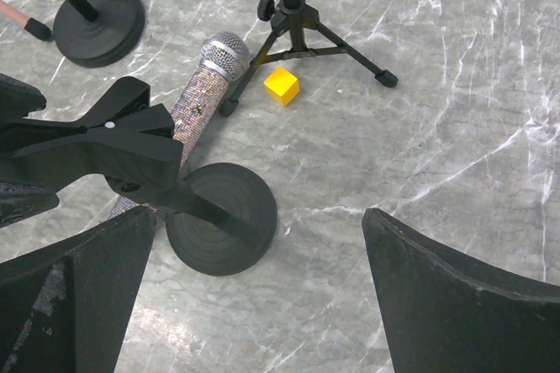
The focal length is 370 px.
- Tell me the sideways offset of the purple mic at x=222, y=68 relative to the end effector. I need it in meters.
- Left by 0.042 m.
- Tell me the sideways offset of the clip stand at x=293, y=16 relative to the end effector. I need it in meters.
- Right by 0.026 m.
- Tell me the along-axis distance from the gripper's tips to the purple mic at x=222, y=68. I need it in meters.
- 0.229 m.
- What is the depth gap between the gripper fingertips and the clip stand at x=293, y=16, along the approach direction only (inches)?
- 8.7 in.
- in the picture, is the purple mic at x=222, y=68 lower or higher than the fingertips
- Higher.
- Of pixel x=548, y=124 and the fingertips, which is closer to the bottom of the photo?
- The fingertips.
